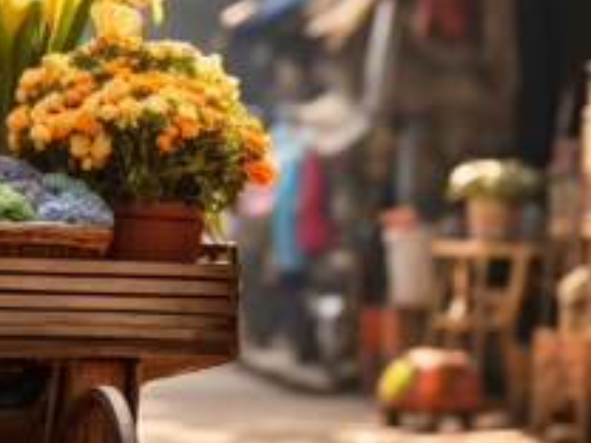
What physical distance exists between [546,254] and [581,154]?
45.0 inches

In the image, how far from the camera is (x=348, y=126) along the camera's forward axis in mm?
36651

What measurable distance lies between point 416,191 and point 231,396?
3566 mm

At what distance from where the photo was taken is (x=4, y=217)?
32.0ft

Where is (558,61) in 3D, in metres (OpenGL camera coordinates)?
(2.22, 1.36, -30.17)

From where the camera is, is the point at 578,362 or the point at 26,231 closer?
the point at 26,231

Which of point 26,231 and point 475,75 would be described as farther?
point 475,75

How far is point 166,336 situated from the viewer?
9.89m

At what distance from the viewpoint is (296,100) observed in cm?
4892

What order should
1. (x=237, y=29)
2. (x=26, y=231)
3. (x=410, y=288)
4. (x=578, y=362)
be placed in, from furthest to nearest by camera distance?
(x=237, y=29) > (x=410, y=288) > (x=578, y=362) > (x=26, y=231)

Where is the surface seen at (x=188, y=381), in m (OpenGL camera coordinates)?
(-1.19, -1.79, -39.59)

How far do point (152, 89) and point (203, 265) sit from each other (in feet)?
1.85

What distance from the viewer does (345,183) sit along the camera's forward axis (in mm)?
37590

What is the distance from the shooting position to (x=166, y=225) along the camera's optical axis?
1007 centimetres

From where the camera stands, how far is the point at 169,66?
1035 centimetres

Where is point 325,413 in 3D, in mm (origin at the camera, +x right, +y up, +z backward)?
(256, -1651, -30613)

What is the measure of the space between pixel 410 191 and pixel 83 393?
23.1 m

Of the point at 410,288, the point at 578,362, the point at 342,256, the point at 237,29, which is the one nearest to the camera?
the point at 578,362

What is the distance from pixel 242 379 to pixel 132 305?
3137 centimetres

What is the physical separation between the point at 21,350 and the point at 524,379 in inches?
738

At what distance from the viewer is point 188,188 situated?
10155 millimetres

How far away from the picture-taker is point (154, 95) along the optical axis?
1010cm

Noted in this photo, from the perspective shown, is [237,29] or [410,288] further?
[237,29]
